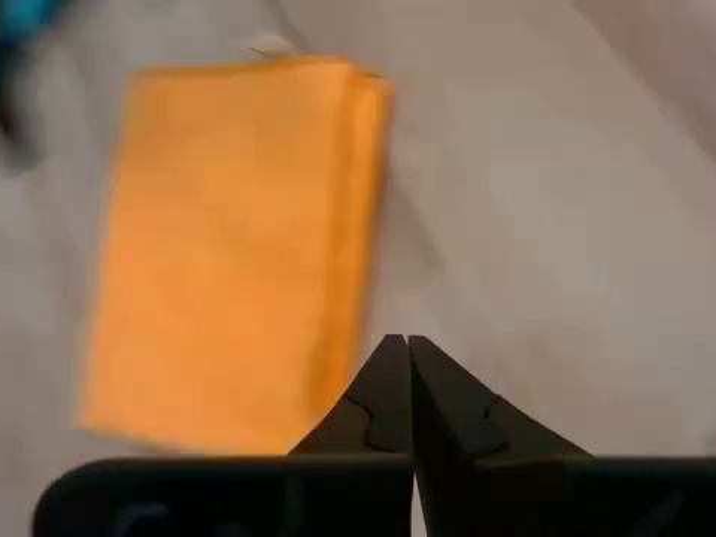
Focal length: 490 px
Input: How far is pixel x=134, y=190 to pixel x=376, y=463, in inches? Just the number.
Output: 10.5
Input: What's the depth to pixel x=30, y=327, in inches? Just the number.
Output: 11.6
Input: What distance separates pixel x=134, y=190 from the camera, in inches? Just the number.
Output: 10.5
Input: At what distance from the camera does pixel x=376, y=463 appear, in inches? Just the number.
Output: 1.4
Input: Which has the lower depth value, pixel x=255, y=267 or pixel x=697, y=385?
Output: pixel x=697, y=385
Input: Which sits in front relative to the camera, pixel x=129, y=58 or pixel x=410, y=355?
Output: pixel x=410, y=355
